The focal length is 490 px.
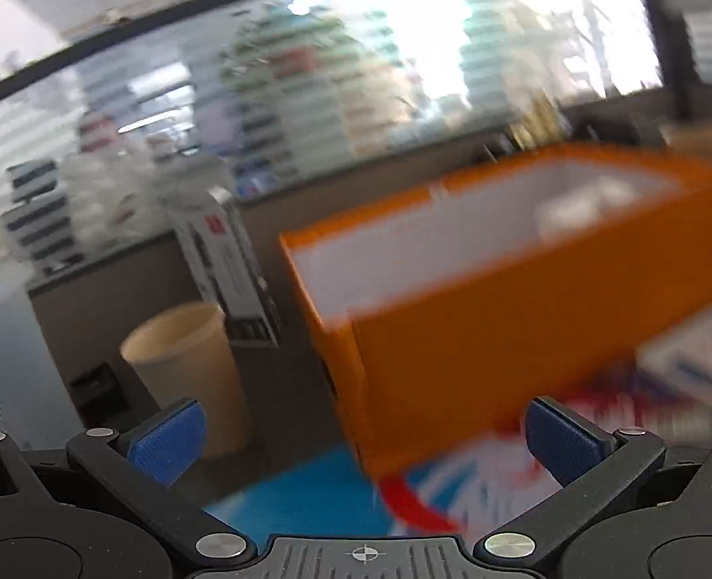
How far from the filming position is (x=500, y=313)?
0.797 ft

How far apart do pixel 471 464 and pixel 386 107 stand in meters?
0.385

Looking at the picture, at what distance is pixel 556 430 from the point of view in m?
0.115

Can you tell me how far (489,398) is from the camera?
0.259 m

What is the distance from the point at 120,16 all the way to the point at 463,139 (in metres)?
4.810

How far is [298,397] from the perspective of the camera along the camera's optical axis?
14.71 inches

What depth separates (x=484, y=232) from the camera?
441mm

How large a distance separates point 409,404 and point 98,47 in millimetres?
441

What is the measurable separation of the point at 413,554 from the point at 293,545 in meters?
0.017

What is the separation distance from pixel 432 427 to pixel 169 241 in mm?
336

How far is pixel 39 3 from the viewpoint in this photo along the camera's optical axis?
9.261 ft

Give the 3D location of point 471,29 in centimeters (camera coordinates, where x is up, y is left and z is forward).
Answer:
(30.1, -13.3, 50.3)

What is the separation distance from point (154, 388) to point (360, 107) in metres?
0.351

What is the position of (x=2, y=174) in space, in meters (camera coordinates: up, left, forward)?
(0.117, 0.368, 0.404)

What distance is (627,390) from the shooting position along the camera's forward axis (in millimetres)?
260

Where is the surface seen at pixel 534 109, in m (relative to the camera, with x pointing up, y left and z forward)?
(0.216, -0.214, 0.535)

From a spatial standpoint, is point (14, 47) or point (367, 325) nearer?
point (367, 325)

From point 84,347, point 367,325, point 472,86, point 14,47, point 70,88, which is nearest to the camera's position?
point 367,325

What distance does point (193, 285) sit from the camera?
48.5 cm

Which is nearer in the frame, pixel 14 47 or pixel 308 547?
pixel 308 547

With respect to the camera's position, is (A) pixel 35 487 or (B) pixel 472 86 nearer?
(A) pixel 35 487

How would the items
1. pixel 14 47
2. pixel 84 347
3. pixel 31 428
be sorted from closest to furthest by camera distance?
1. pixel 31 428
2. pixel 84 347
3. pixel 14 47

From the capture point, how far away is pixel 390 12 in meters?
0.474
